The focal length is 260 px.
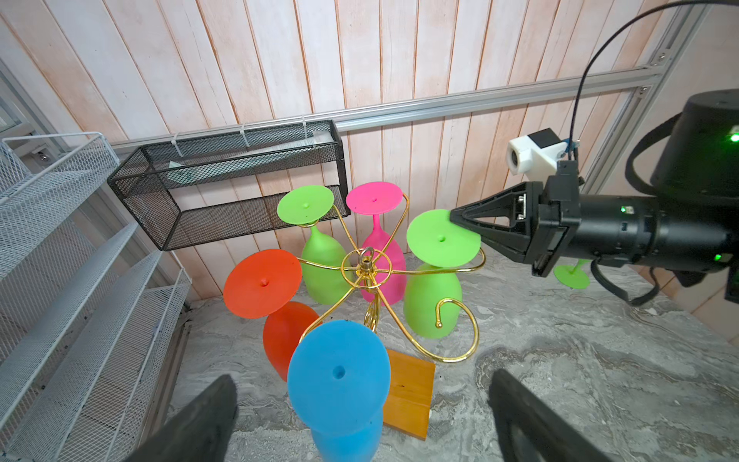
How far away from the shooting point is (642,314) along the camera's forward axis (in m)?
0.57

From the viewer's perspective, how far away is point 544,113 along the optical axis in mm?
622

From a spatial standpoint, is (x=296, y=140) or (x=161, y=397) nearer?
(x=296, y=140)

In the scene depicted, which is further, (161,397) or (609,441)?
(161,397)

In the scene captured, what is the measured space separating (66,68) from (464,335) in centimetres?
81.6

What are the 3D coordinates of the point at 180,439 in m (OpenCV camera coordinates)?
(-0.047, 0.048, 0.067)

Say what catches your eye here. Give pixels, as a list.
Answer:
- wine glass rack (366, 266)
- lime green wine glass (430, 303)
- orange-red glass (262, 282)
- blue glass (340, 380)

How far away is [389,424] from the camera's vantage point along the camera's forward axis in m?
0.44

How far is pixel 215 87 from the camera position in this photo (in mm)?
449

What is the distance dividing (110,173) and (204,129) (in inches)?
6.13

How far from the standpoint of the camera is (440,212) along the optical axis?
30.0 cm

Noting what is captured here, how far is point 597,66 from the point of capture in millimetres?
573

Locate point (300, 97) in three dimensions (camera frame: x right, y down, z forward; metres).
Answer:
(-0.117, -0.249, 0.490)

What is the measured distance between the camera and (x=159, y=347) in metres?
0.42

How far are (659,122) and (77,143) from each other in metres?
1.21

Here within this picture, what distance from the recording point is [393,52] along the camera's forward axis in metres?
0.48

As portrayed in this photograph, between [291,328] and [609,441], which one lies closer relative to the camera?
[291,328]

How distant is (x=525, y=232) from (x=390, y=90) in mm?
401
